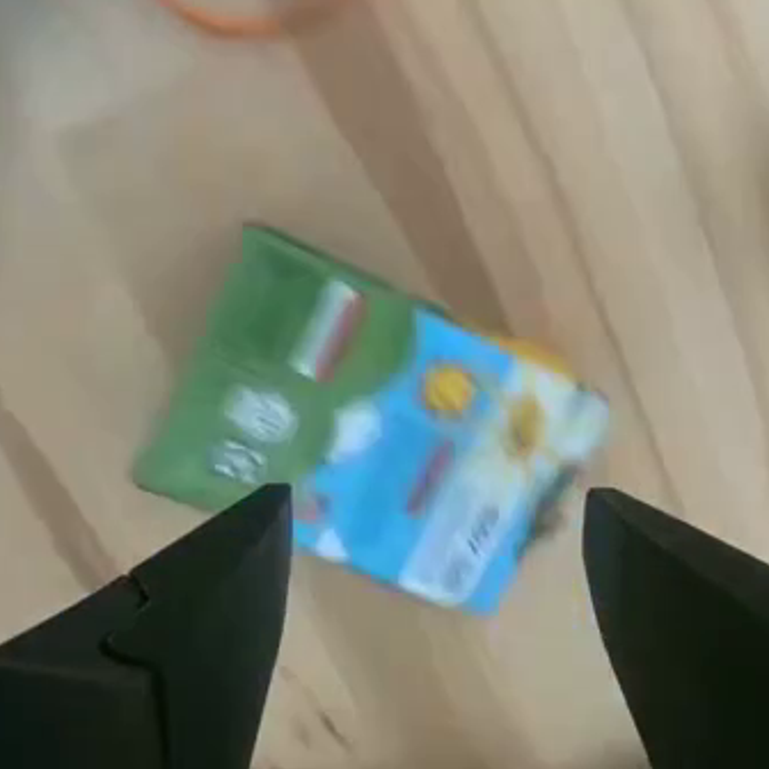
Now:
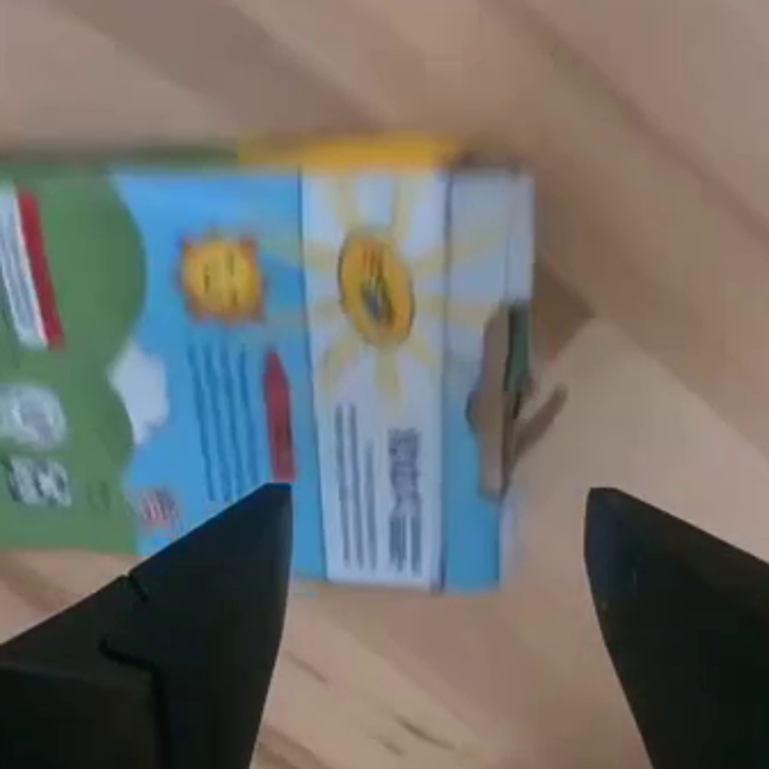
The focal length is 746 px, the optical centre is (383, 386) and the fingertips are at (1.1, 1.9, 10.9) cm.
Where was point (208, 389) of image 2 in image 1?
[399, 445]
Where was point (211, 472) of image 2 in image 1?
[367, 496]
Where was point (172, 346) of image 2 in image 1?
[393, 413]
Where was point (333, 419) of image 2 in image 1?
[459, 489]
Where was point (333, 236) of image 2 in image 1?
[517, 393]
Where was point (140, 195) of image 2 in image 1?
[426, 326]
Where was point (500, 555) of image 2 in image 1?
[501, 599]
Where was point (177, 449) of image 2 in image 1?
[354, 474]
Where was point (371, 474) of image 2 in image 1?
[462, 529]
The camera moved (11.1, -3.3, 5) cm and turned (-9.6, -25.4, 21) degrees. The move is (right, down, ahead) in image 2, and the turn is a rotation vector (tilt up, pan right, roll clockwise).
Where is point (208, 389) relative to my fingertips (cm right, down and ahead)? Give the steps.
In image 1: (399, 445)
Lens distortion: small
Without the rotation = (399, 445) rotated by (9.6, 25.4, -21) degrees = (749, 243)
Parallax in x = 749 - 208 = 541 px
Pixels from centre = 749 - 383 = 366 px
Depth = (focal length × move right - pixels from centre × move ahead) / parallax = (746 × 11.1 - 366 × 5) / 541 = (8280.6 - 1830) / 541 = 6450.6 / 541 = 11.9 cm
Right of the camera = (x - centre x) × depth / focal length = (208 - 383) × 11.9 / 746 = -2.8 cm
Down from the camera = (y - centre y) × depth / focal length = (389 - 386) × 11.9 / 746 = 0.0 cm
From the fingertips = (right, down, depth) - fingertips = (-2.8, 0.0, 11.9) - (1.1, 1.9, 10.9) = (-3.9, -1.9, 1.0) cm
Would the fingertips close on that exact spot? no
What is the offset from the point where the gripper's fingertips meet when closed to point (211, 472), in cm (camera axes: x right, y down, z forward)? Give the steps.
In image 1: (367, 496)
Lens distortion: small
Without the rotation = (367, 496) rotated by (9.6, 25.4, -21) degrees = (731, 309)
Parallax in x = 731 - 211 = 520 px
Pixels from centre = 731 - 383 = 348 px
Depth = (focal length × move right - pixels from centre × move ahead) / parallax = (746 × 11.1 - 348 × 5) / 520 = (8280.6 - 1740) / 520 = 6540.6 / 520 = 12.6 cm
Right of the camera = (x - centre x) × depth / focal length = (211 - 383) × 12.6 / 746 = -2.9 cm
Down from the camera = (y - centre y) × depth / focal length = (472 - 386) × 12.6 / 746 = 1.5 cm
From the fingertips = (right, down, depth) - fingertips = (-2.9, 1.5, 12.6) - (1.1, 1.9, 10.9) = (-4.0, -0.4, 1.7) cm
Would the fingertips close on that exact spot? no
